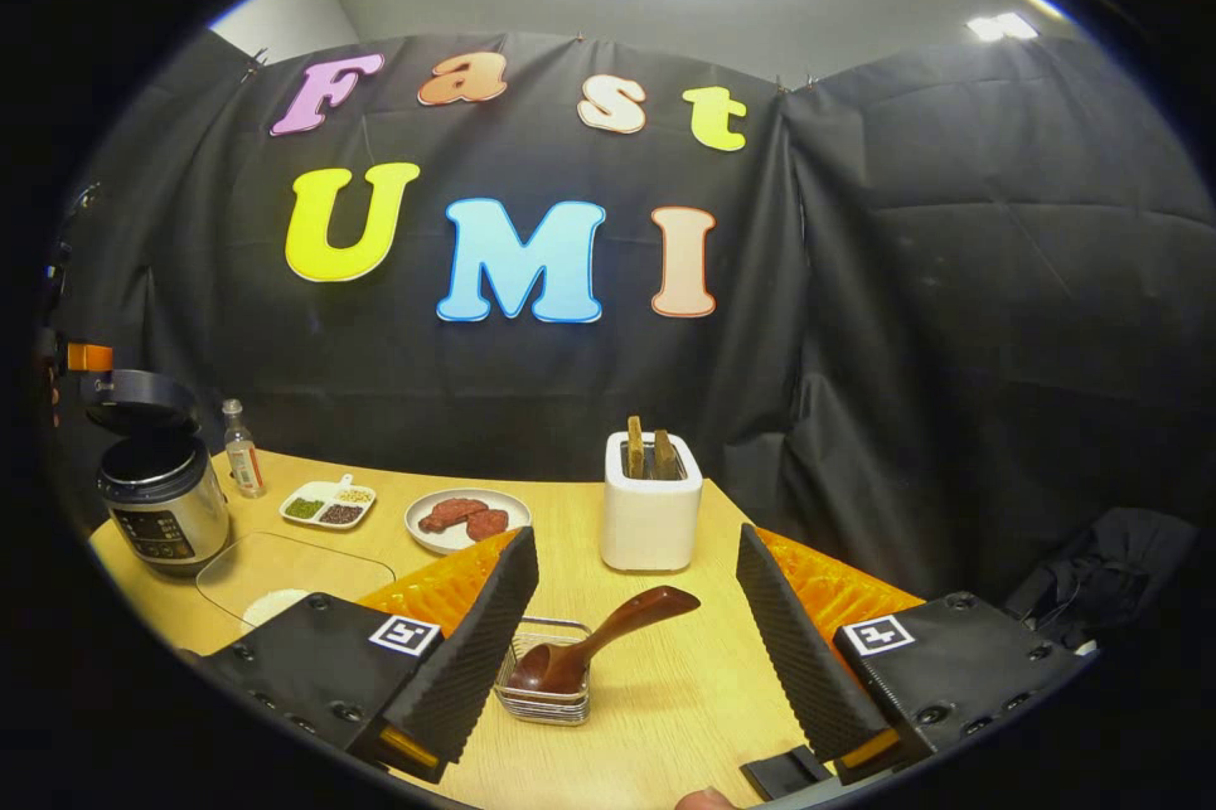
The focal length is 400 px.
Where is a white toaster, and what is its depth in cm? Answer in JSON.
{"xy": [649, 518], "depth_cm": 45.0}
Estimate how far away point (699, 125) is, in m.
0.90
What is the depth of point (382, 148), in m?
0.67
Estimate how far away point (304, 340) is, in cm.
66.7
